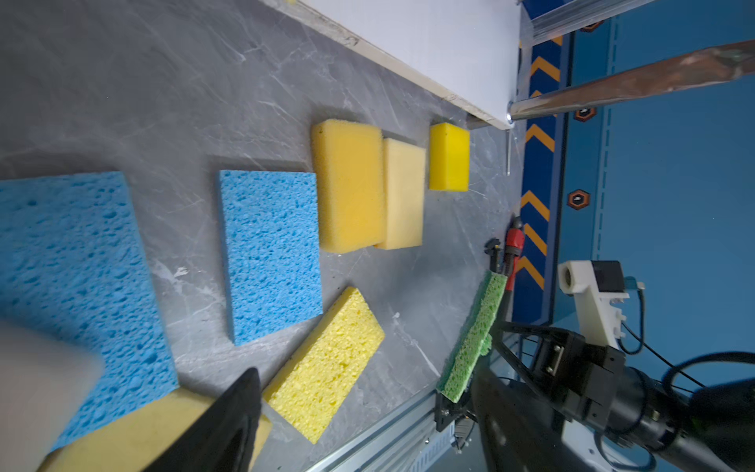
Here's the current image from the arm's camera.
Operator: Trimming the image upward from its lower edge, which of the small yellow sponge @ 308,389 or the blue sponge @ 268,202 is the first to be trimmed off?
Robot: the small yellow sponge
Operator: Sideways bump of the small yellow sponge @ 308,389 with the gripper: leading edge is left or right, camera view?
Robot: left
